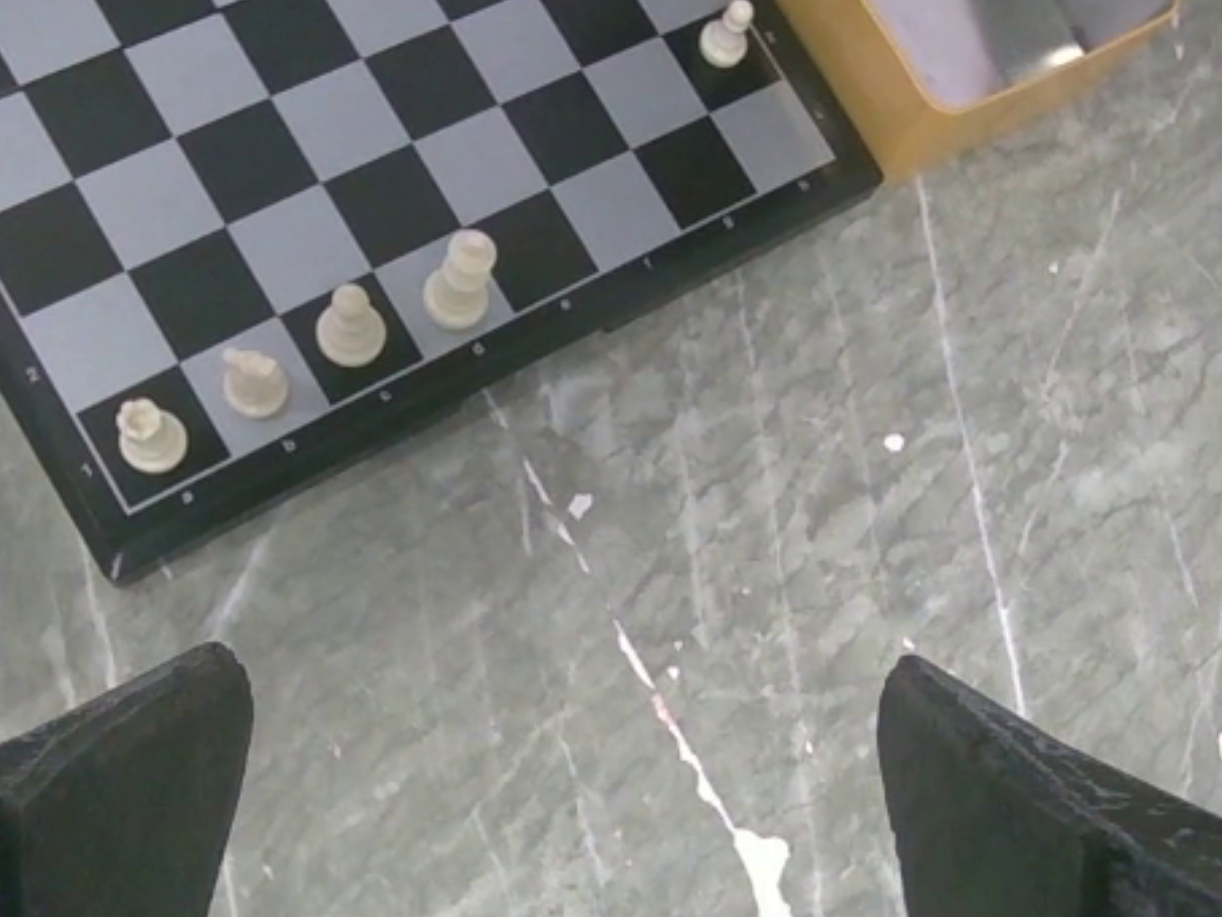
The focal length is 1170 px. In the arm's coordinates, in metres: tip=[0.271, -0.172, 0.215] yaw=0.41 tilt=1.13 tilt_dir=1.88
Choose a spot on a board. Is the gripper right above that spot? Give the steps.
Board: pixel (200, 84)
Where the gripper would land: (433, 740)
Error right in the picture ≈ -0.082 m
Error up in the picture ≈ 0.193 m
Picture right, in the arm's axes = (cos(yaw), sin(yaw)) = (cos(0.41), sin(0.41)) = (0.917, 0.399)
Picture up, in the arm's axes = (-sin(yaw), cos(yaw)) = (-0.399, 0.917)
Move = error right × picture right + error up × picture up = -0.082 × (0.917, 0.399) + 0.193 × (-0.399, 0.917) = (-0.152, 0.144) m
Goal = tip + move = (0.271, -0.172) + (-0.152, 0.144) = (0.119, -0.028) m
Length of the move = √((-0.152)² + 0.144²) = 0.209 m
Lined up (within 0.02 m)? 0.209 ≥ 0.02, so no
